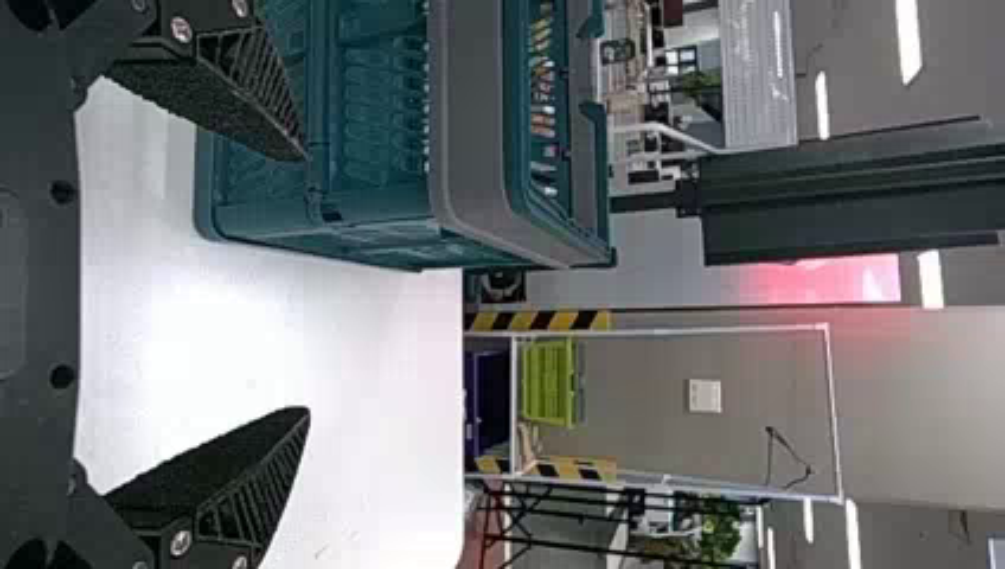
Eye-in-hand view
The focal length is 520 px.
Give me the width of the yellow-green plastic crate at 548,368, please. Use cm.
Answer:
approximately 20.8 centimeters
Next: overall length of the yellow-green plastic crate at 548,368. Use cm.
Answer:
approximately 31.6 centimeters
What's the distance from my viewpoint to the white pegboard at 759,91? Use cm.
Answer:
approximately 152.9 centimeters
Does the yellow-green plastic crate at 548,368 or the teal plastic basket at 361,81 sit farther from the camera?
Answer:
the yellow-green plastic crate
